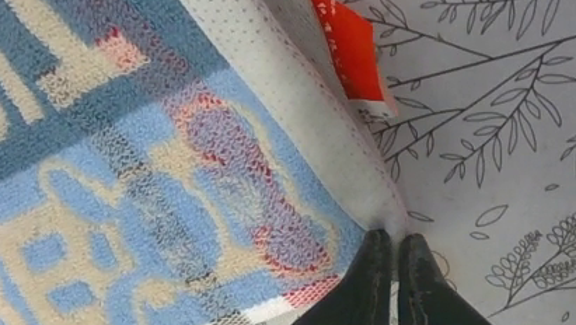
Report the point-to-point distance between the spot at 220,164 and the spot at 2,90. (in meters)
0.066 metres
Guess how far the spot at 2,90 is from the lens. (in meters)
0.183 metres
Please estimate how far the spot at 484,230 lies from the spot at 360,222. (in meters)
0.031 metres
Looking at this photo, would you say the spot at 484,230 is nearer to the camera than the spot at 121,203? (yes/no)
yes
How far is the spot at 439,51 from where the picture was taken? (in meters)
0.138 metres
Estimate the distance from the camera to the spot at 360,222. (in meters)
0.154 metres
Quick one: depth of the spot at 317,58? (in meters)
0.149 metres
